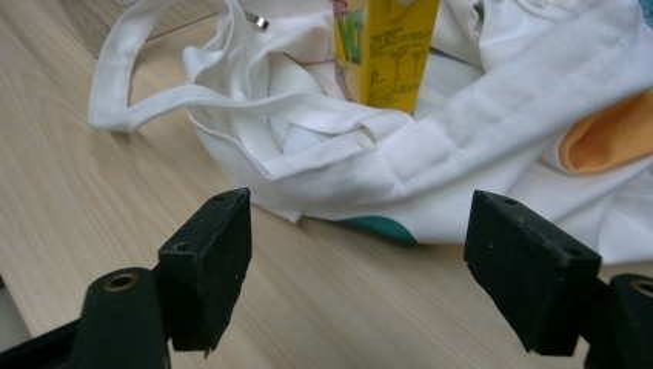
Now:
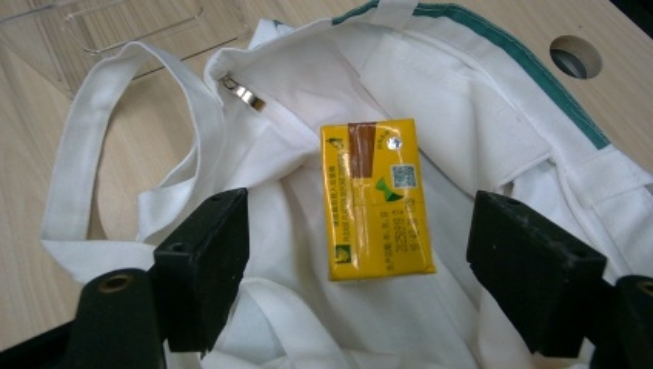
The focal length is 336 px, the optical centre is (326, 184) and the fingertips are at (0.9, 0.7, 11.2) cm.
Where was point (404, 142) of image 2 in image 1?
out of view
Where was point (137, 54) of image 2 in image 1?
[156, 5]
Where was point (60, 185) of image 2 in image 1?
[99, 103]
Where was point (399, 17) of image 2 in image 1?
out of view
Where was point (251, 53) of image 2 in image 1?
out of view
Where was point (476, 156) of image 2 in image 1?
[460, 29]
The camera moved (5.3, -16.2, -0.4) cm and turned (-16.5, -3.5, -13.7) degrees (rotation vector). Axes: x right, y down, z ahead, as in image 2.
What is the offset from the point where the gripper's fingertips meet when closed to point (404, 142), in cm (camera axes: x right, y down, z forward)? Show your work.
In image 1: out of view, so can't triangulate
Depth ≈ 13.7 cm
Right of the camera = (x − centre x) × depth ÷ focal length = (404 − 326) × 13.7 ÷ 336 = 3.2 cm
Down from the camera = (y − centre y) × depth ÷ focal length = (142 − 184) × 13.7 ÷ 336 = -1.7 cm
From the fingertips = (right, down, depth) − fingertips = (3.2, -1.7, 13.7) − (0.9, 0.7, 11.2) = (2.3, -2.4, 2.5) cm
If I closed now, would that point be between the fingertips? no
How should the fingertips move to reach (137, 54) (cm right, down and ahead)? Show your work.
In image 1: (156, 5)
Lens distortion: small
Without the rotation = (156, 5) rotated by (16.5, 3.5, 13.7) degrees = (212, -183)
Shift in y = -183 − 54 = -237 px
Pixels from centre = -183 − 184 = -367 px
Depth = (focal length × move down − pixels from centre × move ahead) ÷ shift = (336 × (-16.2) − (-367) × (-0.4)) ÷ (-237) = (-5443.2 − 146.8) ÷ (-237) = -5590 ÷ (-237) = 23.6 cm
Right of the camera = (x − centre x) × depth ÷ focal length = (137 − 326) × 23.6 ÷ 336 = -13.3 cm
Down from the camera = (y − centre y) × depth ÷ focal length = (54 − 184) × 23.6 ÷ 336 = -9.1 cm
From the fingertips = (right, down, depth) − fingertips = (-13.3, -9.1, 23.6) − (0.9, 0.7, 11.2) = (-14.2, -9.8, 12.4) cm
If I closed now, would that point be between the fingertips? no
